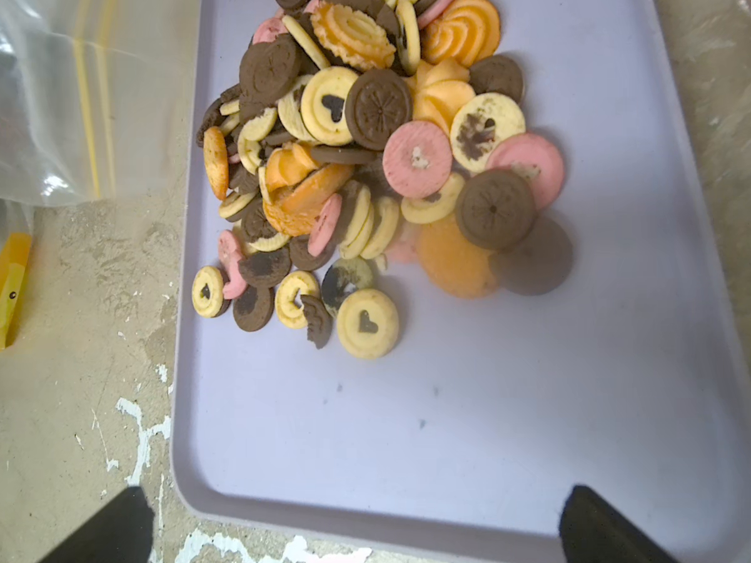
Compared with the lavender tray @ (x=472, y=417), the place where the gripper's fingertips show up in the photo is lower.
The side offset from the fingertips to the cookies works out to 0.7 cm to the right.
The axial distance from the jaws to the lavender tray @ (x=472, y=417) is 6.7 cm.
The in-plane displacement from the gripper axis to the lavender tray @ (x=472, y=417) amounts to 4.7 cm to the right and 3.9 cm down.
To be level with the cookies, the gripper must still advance 12.6 cm.
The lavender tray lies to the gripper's right.
